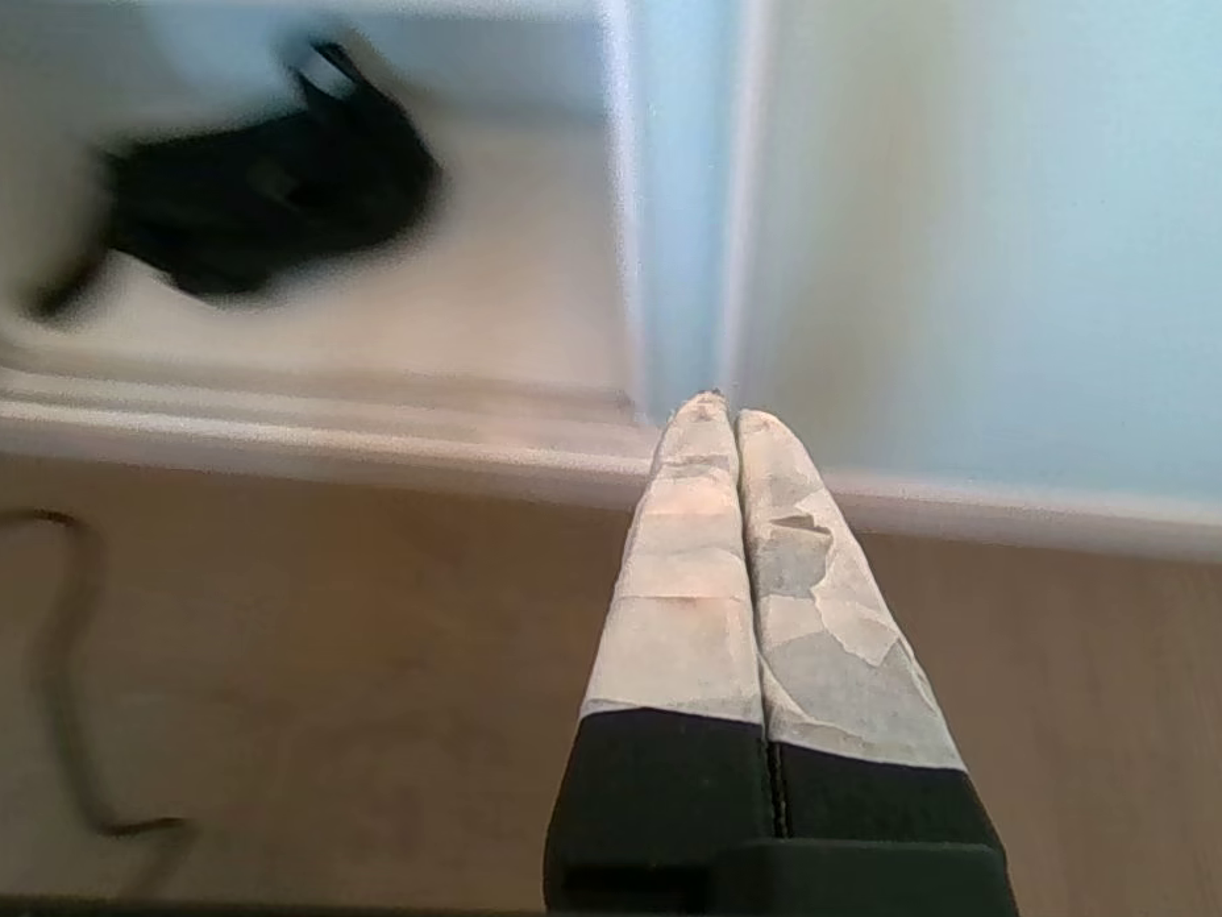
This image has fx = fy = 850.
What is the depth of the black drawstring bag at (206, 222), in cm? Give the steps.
True size ≈ 51.2 cm
Edges: (37, 318), (404, 111)
Size in pixels = √((404 - 37)² + (318 - 111)²) = 421 px
Distance from the camera = focal length · true size / size in pixels = 850 · 51.2 / 421 = 103.4 cm
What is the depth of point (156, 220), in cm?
99.8
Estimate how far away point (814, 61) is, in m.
0.516
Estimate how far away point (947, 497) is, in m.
0.897
